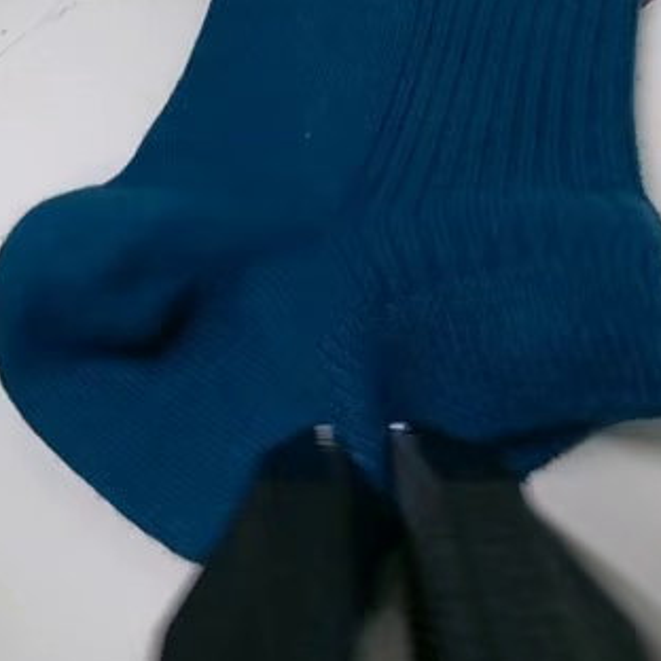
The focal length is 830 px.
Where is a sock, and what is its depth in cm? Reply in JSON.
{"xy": [378, 219], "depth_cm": 12.0}
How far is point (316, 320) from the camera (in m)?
0.114
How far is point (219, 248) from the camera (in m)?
0.123
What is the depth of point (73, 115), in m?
0.155
